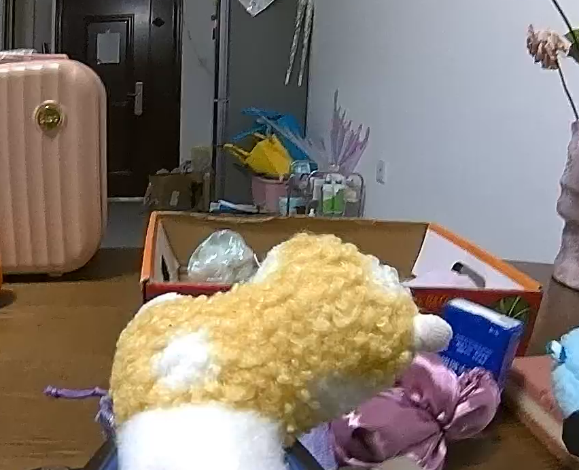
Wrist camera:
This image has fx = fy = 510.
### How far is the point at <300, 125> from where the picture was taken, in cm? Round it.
Roughly 315 centimetres.

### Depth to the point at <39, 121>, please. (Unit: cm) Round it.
I'd estimate 46 centimetres.

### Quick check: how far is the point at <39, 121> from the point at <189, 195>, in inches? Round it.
About 152 inches.

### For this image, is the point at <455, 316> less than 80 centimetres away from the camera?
Yes

